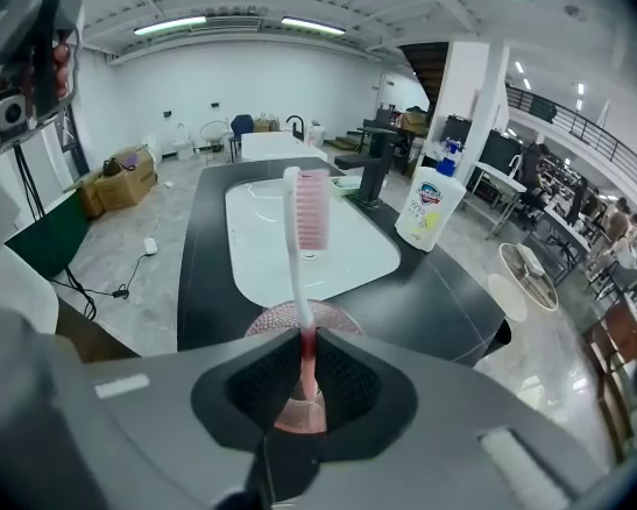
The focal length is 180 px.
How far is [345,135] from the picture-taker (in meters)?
4.452

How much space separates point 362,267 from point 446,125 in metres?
3.436

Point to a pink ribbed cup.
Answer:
(264, 323)

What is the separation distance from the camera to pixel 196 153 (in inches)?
130.96

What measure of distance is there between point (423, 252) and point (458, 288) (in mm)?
95

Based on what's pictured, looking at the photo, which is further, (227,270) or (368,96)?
(368,96)

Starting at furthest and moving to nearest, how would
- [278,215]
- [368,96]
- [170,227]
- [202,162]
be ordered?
[368,96] > [202,162] > [170,227] > [278,215]

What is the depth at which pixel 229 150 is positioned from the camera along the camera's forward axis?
3218 millimetres

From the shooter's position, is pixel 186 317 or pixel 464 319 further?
pixel 464 319

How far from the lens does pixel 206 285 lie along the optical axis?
0.700 feet

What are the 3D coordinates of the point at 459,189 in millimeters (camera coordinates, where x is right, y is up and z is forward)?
(236, 106, 238)

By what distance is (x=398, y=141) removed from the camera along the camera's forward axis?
2.942 metres

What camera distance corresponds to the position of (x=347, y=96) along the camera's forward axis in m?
3.661

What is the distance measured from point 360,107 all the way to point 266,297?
5.771 meters

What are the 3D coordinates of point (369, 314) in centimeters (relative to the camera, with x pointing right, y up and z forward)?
(6.7, -7.9, 22.3)

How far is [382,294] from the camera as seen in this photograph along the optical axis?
247 millimetres

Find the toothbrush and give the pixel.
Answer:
(292, 232)

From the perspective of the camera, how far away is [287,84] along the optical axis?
306.6 centimetres

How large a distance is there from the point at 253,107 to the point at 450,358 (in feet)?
16.488
